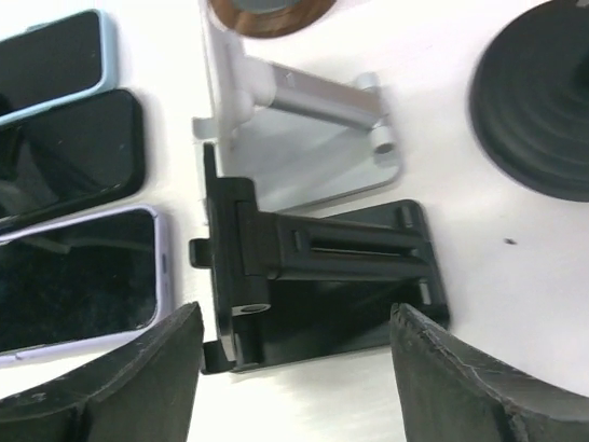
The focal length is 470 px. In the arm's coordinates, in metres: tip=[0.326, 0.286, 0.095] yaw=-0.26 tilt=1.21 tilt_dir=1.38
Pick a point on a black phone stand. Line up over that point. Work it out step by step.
Black phone stand: at (311, 275)
Going straight down, the gripper lands at: (327, 344)
Error right in the image ≈ 0.003 m
Error up in the image ≈ 0.017 m
Image right, in the arm's axes = (cos(yaw), sin(yaw)) = (cos(-0.26), sin(-0.26)) = (0.966, -0.257)
Image up, in the arm's axes = (-sin(yaw), cos(yaw)) = (0.257, 0.966)
Move = error right * image right + error up * image up = 0.003 * (0.966, -0.257) + 0.017 * (0.257, 0.966) = (0.007, 0.016) m
Target = tip + move = (0.326, 0.286) + (0.007, 0.016) = (0.333, 0.302) m
Distance to move = sqrt(0.007^2 + 0.016^2) = 0.017 m
Lined up before the move (within 0.02 m)? 0.017 < 0.02, so yes
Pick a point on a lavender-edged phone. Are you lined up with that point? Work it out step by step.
Lavender-edged phone: at (53, 291)
Going straight down, the gripper lands at: (327, 344)
Error right in the image ≈ -0.154 m
Error up in the image ≈ 0.034 m
Image right, in the arm's axes = (cos(yaw), sin(yaw)) = (cos(-0.26), sin(-0.26)) = (0.966, -0.257)
Image up, in the arm's axes = (-sin(yaw), cos(yaw)) = (0.257, 0.966)
Move = error right * image right + error up * image up = -0.154 * (0.966, -0.257) + 0.034 * (0.257, 0.966) = (-0.140, 0.072) m
Target = tip + move = (0.326, 0.286) + (-0.140, 0.072) = (0.186, 0.358) m
Distance to move = sqrt((-0.140)^2 + 0.072^2) = 0.157 m
Lined up (within 0.02 m)? 0.157 >= 0.02, so no
